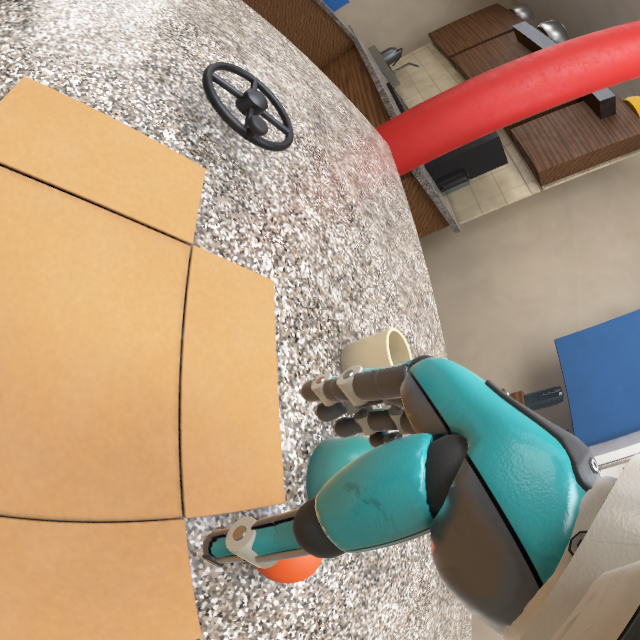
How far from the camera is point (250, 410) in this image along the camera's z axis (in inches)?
10.43

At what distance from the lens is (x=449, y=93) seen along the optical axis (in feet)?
3.55

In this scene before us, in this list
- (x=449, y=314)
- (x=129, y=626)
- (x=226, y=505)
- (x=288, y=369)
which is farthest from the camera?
(x=449, y=314)

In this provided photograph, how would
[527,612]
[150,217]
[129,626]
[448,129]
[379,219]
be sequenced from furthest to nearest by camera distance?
[448,129] > [379,219] > [150,217] > [129,626] > [527,612]

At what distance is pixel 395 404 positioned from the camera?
0.11 meters

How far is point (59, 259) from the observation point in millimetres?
171

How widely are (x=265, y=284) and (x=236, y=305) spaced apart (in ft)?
0.16

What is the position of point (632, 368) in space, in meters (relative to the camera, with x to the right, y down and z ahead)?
(1.707, 0.265, 1.212)

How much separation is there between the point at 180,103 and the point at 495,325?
8.019ft

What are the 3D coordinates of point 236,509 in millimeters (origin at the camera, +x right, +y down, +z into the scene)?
(-64, 146, 219)

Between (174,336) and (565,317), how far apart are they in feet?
8.15

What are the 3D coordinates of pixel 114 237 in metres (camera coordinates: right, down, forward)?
(-0.155, -0.062, 0.210)

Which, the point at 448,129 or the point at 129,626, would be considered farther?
the point at 448,129

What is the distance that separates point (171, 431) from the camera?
0.21 meters

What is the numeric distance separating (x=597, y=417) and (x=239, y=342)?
194.4cm

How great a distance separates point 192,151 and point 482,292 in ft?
8.15

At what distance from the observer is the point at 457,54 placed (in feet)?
7.58

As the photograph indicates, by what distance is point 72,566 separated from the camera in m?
0.11

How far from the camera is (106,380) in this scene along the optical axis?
180mm

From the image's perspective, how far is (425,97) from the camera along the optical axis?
2634mm

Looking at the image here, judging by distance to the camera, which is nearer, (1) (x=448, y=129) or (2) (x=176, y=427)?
(2) (x=176, y=427)

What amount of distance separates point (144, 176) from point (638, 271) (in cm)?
276.0

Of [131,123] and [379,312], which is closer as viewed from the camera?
[131,123]
